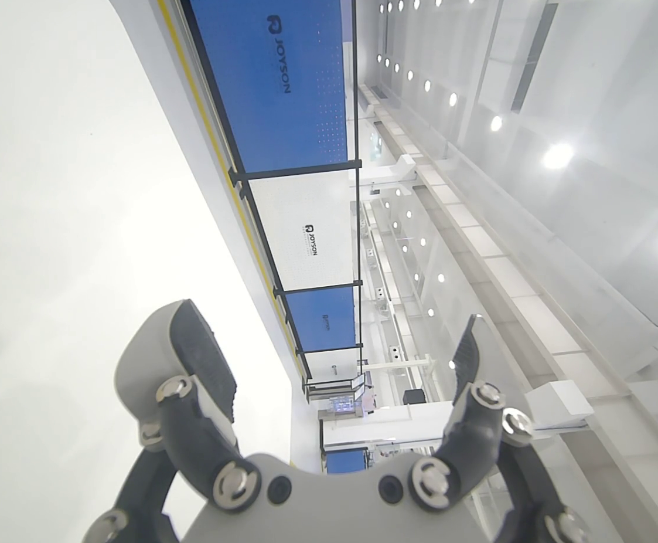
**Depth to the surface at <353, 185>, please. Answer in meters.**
Approximately 2.307 meters

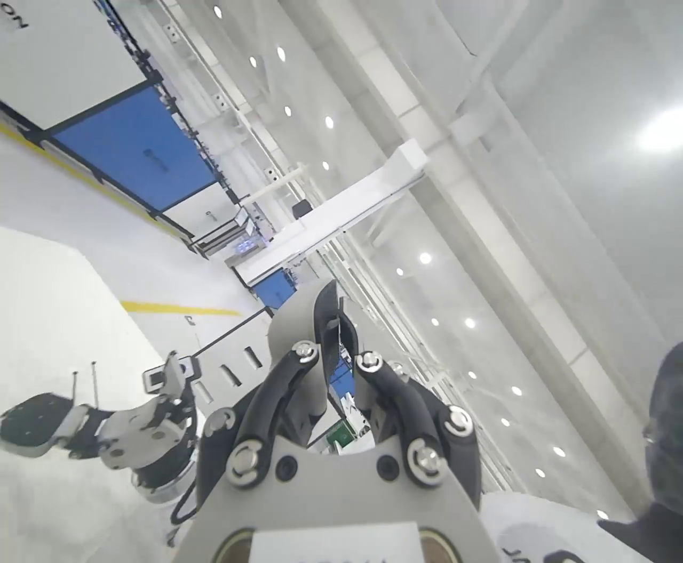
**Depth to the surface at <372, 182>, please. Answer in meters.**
Approximately 2.923 meters

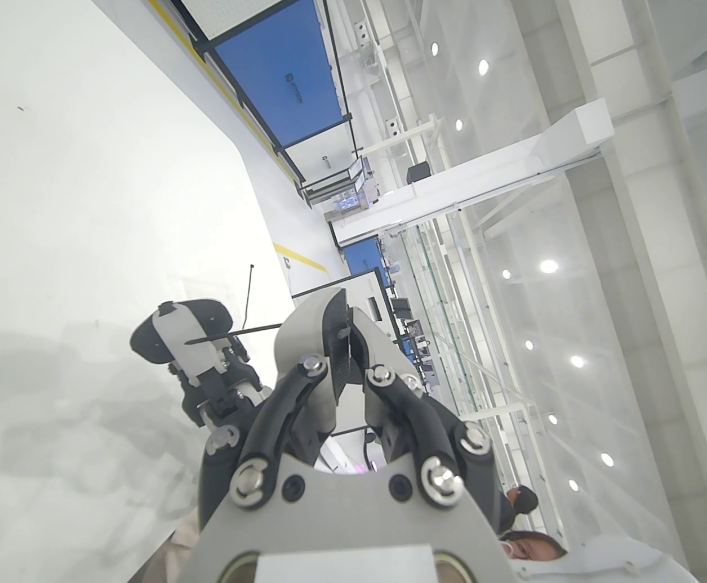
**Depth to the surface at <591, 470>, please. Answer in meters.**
Approximately 3.392 meters

